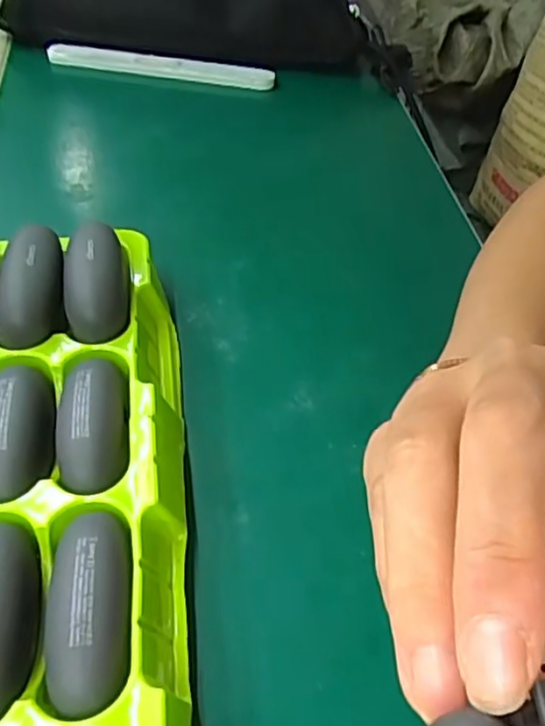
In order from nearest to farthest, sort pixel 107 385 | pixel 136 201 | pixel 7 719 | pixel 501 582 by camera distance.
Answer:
pixel 501 582 → pixel 7 719 → pixel 107 385 → pixel 136 201

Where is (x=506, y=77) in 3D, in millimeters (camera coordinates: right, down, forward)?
(465, -566, 1310)

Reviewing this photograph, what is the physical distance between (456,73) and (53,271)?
1.247 m

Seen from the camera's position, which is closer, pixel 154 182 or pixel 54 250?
pixel 54 250

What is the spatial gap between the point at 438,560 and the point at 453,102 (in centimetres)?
140.6

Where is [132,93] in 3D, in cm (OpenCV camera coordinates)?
(-10.8, -20.8, 52.0)

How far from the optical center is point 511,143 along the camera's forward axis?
3.975ft

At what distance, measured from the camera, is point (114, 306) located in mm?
298

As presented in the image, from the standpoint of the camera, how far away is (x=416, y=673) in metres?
0.122

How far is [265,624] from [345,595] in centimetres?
3.2

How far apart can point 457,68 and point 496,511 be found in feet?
4.512

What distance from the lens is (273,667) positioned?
222 millimetres

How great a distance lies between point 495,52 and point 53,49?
1030mm

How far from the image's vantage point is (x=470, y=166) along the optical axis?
147.0 centimetres

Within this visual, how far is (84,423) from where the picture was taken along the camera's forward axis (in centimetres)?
24.7

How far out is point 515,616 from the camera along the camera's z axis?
10.8 centimetres

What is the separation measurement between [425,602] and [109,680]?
0.115 metres

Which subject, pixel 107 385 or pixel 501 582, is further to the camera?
pixel 107 385

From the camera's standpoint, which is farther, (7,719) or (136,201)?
(136,201)

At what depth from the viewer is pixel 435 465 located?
134mm

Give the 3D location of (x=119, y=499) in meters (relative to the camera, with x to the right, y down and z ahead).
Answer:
(-0.054, 0.049, 0.234)

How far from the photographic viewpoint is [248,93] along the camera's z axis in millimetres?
521

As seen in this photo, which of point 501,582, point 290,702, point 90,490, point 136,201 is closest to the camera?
point 501,582
